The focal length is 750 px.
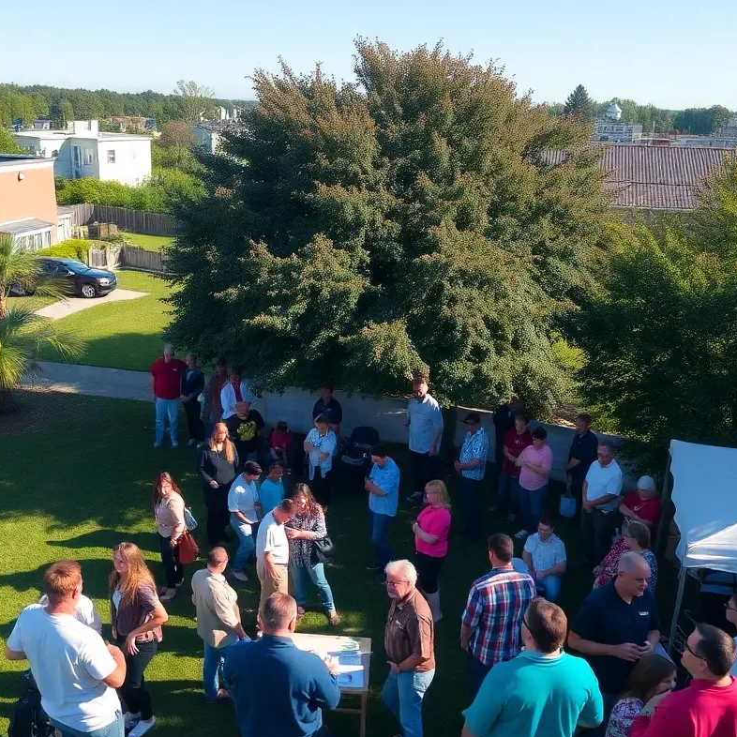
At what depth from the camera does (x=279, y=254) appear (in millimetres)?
11003

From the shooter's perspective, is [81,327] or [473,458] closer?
[473,458]

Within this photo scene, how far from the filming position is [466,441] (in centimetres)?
883

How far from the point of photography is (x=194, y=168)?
48.4ft

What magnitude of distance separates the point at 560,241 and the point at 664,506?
5146 mm

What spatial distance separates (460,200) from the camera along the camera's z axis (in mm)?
10498

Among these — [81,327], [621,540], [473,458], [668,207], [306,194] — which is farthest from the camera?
[668,207]

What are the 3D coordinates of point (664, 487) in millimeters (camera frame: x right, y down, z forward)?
(2946, 1181, 7656)

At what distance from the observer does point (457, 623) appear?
7.43 m

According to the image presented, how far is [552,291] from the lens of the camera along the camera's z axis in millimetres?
11581

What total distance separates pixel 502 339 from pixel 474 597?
19.2 ft

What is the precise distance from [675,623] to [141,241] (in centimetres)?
3526

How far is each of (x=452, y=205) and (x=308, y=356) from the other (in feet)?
9.50

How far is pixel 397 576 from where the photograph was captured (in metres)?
4.88

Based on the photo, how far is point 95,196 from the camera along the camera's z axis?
138 feet

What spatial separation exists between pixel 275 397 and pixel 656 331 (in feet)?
21.3

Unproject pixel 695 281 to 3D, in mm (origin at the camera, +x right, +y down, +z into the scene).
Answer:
(3721, -992, 8738)

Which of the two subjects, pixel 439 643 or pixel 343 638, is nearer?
pixel 343 638

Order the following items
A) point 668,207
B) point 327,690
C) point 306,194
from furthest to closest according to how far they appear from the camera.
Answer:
point 668,207
point 306,194
point 327,690

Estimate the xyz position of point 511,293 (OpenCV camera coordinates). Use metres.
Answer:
(1.90, -1.01, 10.12)

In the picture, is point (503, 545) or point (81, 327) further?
point (81, 327)

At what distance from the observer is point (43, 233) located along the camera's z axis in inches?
1139

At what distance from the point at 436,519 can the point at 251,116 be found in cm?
854
